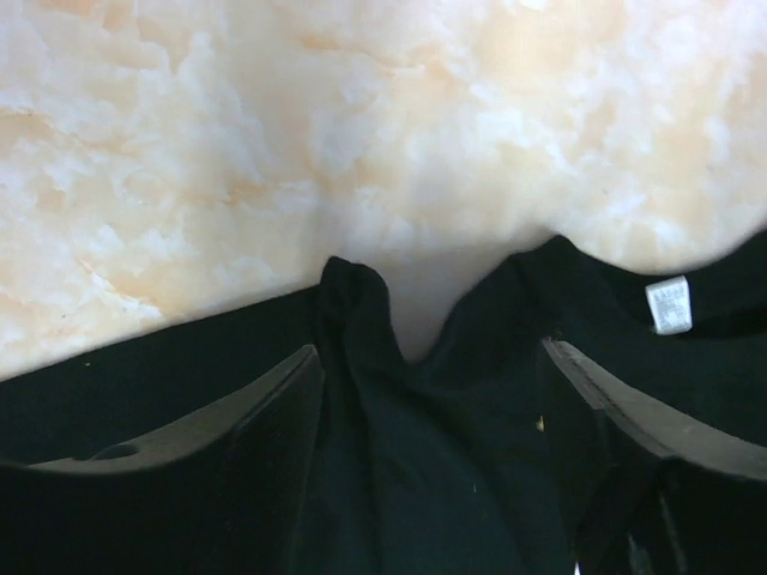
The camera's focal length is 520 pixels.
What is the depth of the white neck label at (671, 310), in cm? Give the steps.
Real span ≈ 2.7 cm
Opposite edges: (665, 281), (677, 332)
Span in the image = √((677 - 665)² + (332 - 281)²) = 52 px
Depth = focal length × real span / span in the image = 520 × 2.7 / 52 = 27.0 cm
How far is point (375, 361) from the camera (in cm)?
24.0
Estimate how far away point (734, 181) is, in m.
0.282
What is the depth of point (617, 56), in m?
0.256
